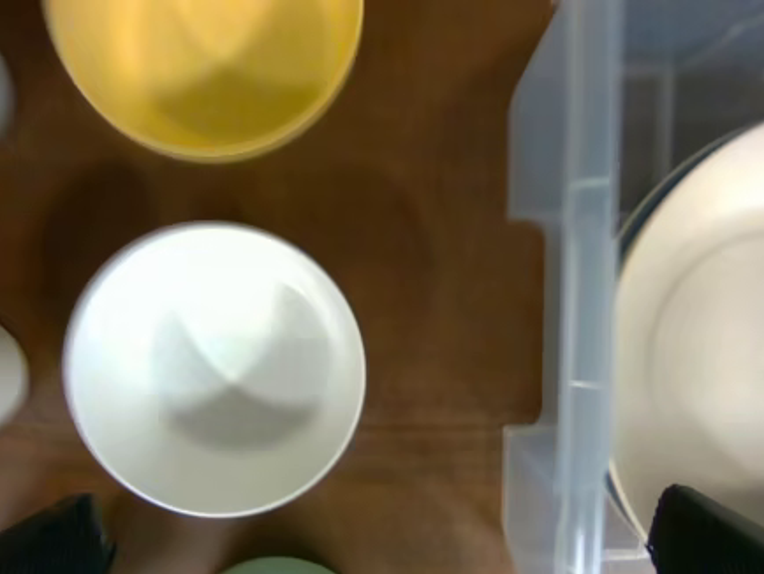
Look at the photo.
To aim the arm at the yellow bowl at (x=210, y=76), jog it 3.2 inches left and 2.2 inches up.
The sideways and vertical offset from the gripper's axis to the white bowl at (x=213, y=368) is 3.3 inches left and 2.8 inches down.
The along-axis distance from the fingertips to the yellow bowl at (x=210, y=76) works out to 8.4 inches.
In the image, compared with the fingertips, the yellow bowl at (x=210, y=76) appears higher.
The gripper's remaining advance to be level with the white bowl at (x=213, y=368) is 6.6 inches.
